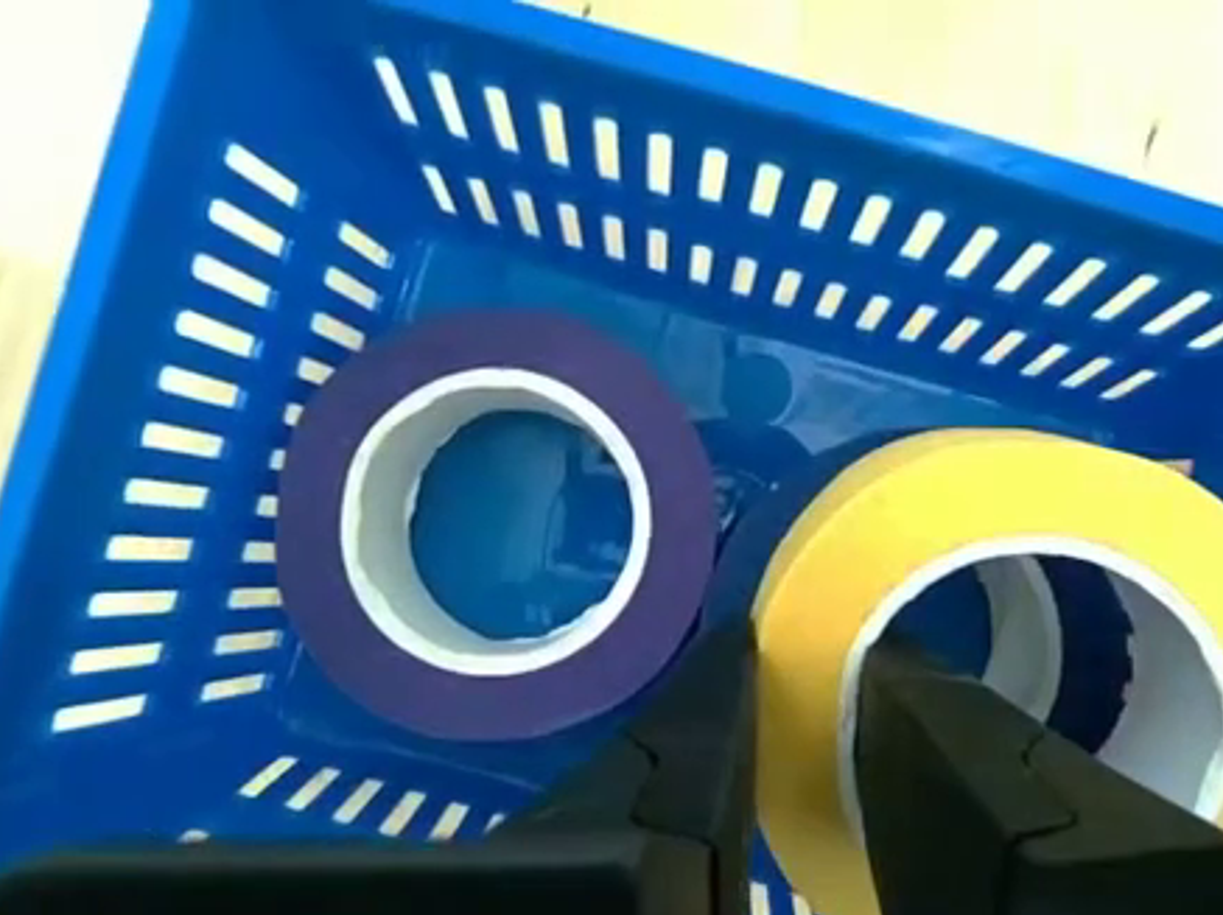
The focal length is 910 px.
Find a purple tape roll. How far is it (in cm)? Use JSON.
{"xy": [465, 686], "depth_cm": 12.6}
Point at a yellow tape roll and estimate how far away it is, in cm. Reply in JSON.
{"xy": [958, 499], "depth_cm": 9.3}
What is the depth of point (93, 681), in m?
0.107
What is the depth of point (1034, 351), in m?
0.137
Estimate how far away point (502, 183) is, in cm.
13.1
